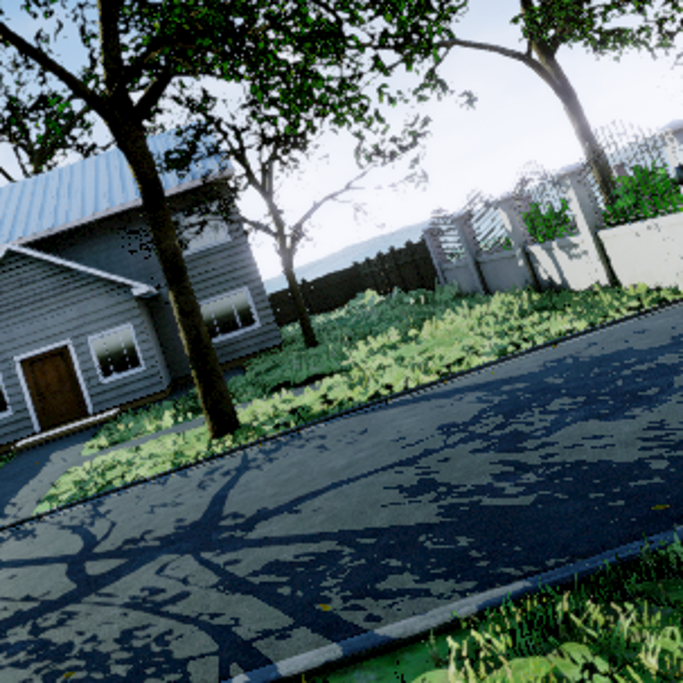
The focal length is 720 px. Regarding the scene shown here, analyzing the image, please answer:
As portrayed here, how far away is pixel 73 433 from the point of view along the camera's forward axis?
18648 millimetres

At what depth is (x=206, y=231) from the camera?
2326cm

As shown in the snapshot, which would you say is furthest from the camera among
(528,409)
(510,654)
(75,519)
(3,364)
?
(3,364)

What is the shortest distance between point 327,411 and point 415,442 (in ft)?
12.2

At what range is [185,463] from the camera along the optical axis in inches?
451

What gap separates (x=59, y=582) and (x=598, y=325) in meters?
8.75

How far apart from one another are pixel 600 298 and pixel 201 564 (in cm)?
992

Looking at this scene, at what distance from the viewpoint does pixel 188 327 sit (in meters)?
12.1

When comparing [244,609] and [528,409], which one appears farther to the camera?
[528,409]

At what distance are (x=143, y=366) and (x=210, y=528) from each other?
43.8ft

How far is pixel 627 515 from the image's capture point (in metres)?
5.30

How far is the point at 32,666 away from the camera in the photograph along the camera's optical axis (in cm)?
542

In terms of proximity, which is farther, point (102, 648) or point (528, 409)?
point (528, 409)

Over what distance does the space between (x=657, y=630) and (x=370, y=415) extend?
693 cm

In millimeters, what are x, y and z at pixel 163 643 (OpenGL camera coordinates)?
(-1288, -2100, -5207)

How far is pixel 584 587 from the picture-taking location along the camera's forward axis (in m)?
4.54

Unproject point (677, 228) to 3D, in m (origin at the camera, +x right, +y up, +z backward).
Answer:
(5.23, 1.90, -12.74)

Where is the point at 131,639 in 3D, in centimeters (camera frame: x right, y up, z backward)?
(-158, -218, -542)

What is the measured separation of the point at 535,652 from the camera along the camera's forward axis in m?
3.96

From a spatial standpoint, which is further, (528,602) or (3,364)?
(3,364)

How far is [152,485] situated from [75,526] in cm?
141

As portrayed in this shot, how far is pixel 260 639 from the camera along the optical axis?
492 centimetres

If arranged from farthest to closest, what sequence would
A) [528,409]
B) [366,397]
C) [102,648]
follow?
[366,397] → [528,409] → [102,648]
